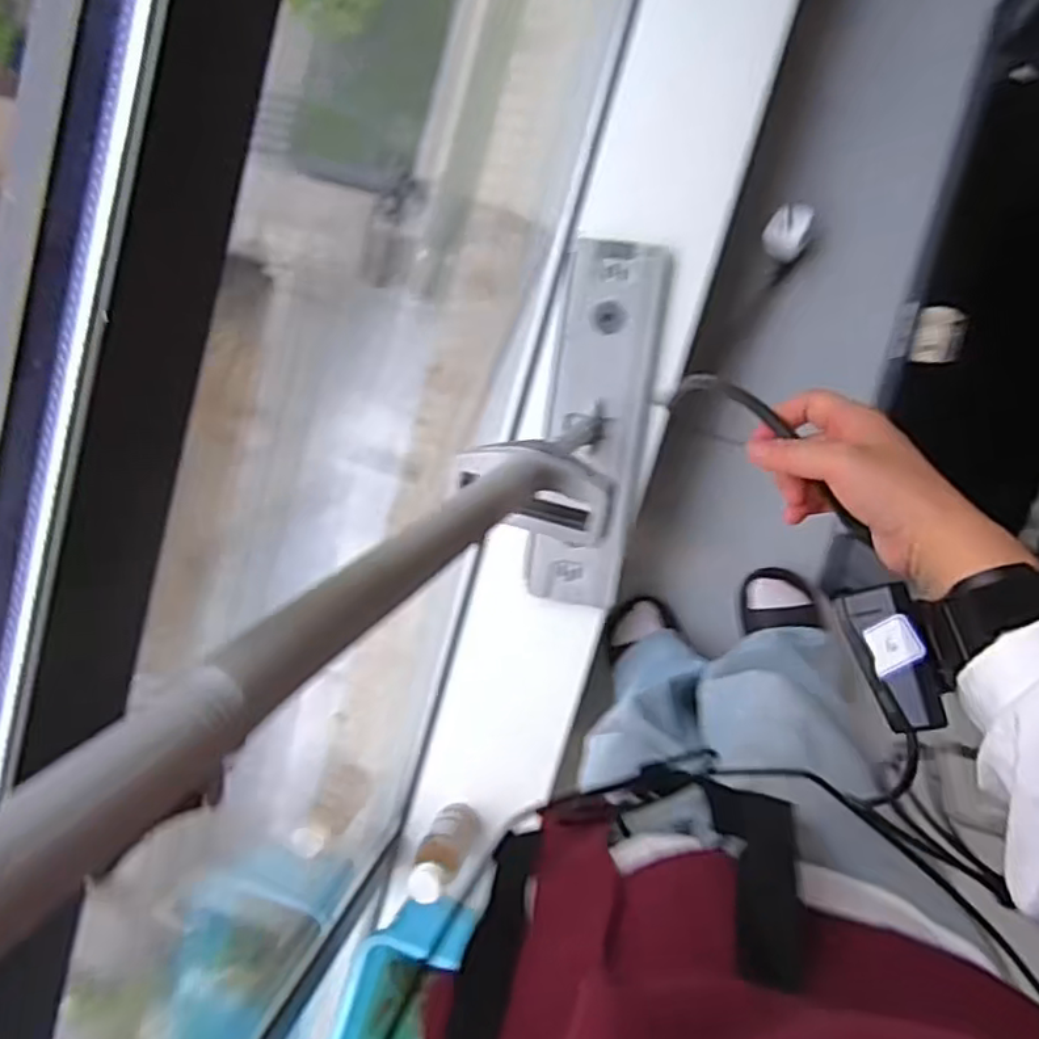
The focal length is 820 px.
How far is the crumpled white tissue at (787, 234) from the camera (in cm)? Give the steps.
Opposite edges: (787, 204), (787, 265)
Actual size ≈ 7.8 cm
Size in the image = 265 - 204 = 61 px
Distance = focal length * actual size / size in the image = 820 * 7.8 / 61 = 104.9 cm
